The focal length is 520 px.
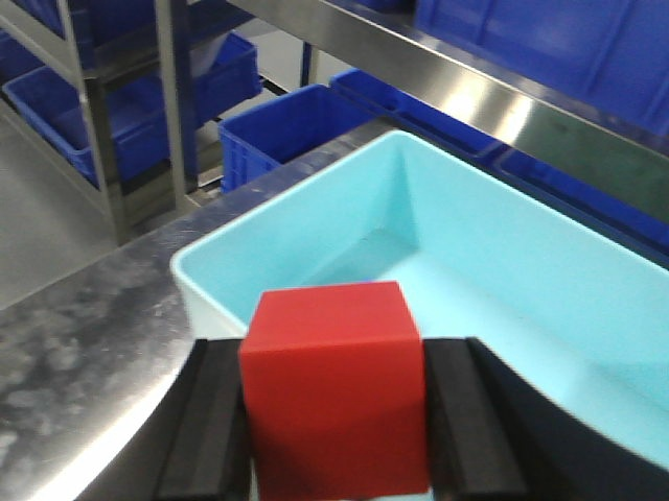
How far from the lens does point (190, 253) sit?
29.8 cm

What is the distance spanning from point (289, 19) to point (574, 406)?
0.538 metres

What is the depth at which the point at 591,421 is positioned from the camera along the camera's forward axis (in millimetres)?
369

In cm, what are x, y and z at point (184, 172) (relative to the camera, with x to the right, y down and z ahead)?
(-29.4, -11.6, 100.5)

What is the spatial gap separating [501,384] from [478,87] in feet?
1.634

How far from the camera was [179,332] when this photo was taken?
0.372m

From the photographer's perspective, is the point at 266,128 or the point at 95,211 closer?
the point at 266,128

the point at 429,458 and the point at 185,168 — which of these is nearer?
the point at 429,458

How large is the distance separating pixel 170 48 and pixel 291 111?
1.052 feet

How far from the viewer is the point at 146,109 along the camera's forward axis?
1448mm

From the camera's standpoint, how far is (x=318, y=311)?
0.354ft

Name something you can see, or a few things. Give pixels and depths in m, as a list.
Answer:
- rack [118, 65]: 1.079 m
- red cube [335, 389]: 0.094 m
- pale turquoise tub [502, 262]: 0.417 m

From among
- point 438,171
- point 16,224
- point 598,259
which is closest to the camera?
point 598,259

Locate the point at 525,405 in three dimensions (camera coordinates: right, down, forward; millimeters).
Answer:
(29, 27, 81)

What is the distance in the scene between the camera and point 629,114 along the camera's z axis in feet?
1.721

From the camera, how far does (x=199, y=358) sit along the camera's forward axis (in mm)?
103

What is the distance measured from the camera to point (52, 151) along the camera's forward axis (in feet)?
4.562

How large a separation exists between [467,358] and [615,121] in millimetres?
477
